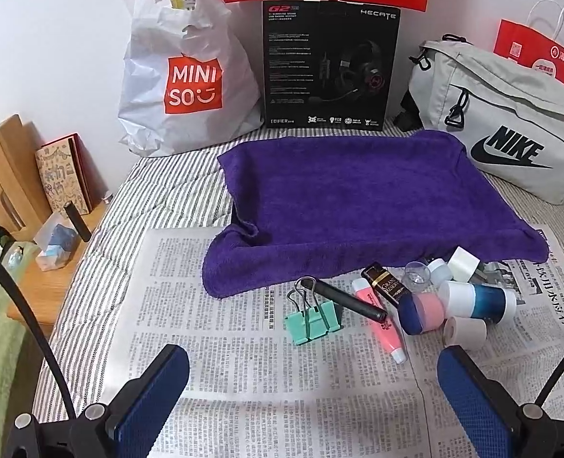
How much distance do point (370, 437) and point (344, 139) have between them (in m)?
0.37

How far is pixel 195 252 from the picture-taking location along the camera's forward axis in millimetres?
314

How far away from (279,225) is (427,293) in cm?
17.3

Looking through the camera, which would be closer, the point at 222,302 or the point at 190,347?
the point at 190,347

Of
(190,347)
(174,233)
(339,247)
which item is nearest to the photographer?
(190,347)

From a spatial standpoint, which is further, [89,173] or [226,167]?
[89,173]

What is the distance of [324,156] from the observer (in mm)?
414

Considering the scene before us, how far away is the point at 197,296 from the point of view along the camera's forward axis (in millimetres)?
274

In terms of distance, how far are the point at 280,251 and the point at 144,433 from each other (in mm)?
205

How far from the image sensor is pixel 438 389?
189 mm

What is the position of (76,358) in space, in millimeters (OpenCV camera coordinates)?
(-209, 119, 225)

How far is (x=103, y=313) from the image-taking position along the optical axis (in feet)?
0.87

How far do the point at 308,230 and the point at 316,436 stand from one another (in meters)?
0.21

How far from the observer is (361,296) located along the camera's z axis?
25.3 cm

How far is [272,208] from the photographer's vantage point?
35.3 cm

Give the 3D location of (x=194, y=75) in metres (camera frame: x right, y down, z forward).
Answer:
(-0.125, -0.216, 0.367)

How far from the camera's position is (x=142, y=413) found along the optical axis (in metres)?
0.07

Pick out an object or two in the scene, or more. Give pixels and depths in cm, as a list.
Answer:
- Miniso bag [182,69]: 36.6 cm
- black headset box [329,65]: 42.7 cm
- green binder clip [312,321]: 23.5 cm
- black pen-like tube [349,300]: 24.6 cm
- grey Nike bag [513,123]: 33.9 cm
- purple towel [357,196]: 36.2 cm
